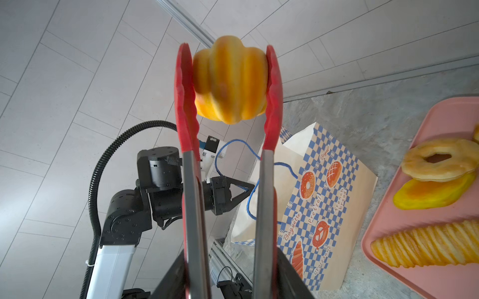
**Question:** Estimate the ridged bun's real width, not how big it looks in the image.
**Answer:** Approx. 0.054 m.

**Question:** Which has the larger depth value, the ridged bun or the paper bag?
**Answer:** The paper bag.

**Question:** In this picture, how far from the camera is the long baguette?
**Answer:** Approx. 0.305 m.

